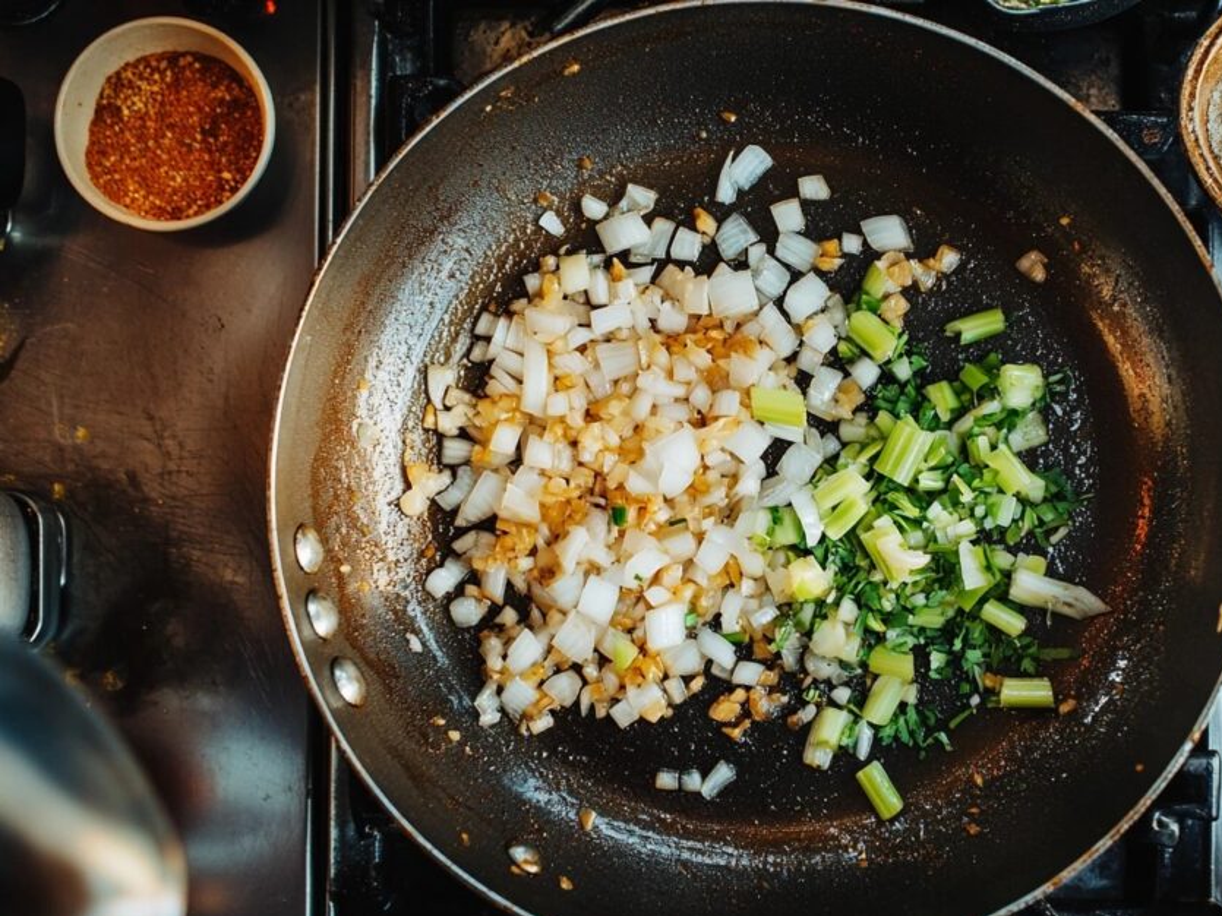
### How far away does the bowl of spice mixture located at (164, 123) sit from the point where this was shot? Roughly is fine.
55 centimetres.

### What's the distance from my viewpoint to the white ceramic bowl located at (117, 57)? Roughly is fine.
55 centimetres.

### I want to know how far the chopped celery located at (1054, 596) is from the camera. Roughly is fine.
55 centimetres.

